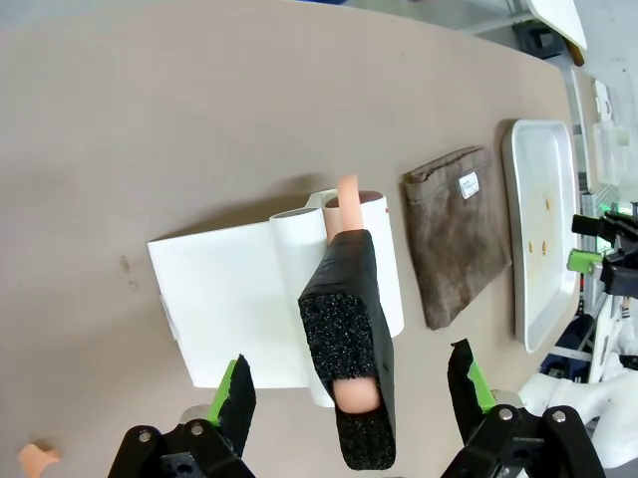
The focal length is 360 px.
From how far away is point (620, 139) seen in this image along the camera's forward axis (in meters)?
1.541

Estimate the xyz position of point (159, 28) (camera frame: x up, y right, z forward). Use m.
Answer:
(0.144, -0.106, 0.195)

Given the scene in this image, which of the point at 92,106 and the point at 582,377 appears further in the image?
the point at 582,377

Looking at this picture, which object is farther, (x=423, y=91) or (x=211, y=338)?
(x=423, y=91)

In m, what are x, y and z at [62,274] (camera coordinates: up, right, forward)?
(-0.018, -0.151, 0.176)

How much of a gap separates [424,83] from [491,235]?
202 millimetres

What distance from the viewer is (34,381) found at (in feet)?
0.536

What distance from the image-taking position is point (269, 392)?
0.263 m

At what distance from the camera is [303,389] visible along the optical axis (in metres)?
0.281

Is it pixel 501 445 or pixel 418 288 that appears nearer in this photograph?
pixel 501 445

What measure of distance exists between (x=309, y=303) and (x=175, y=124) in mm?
164

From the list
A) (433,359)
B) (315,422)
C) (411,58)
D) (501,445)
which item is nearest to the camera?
(501,445)

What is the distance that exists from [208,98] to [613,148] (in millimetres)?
2075

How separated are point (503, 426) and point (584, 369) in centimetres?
245.4

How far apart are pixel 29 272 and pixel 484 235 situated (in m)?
0.441

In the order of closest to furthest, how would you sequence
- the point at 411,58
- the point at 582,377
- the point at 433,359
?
the point at 411,58
the point at 433,359
the point at 582,377

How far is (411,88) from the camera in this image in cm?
33.2

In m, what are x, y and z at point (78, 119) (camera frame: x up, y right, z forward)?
(0.075, -0.144, 0.174)

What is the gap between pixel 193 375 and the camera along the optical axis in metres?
0.223

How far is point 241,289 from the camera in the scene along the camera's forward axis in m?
0.196

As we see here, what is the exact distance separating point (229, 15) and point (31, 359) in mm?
268

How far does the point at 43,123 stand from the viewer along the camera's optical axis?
161 mm

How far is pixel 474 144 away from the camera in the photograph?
40.1 centimetres
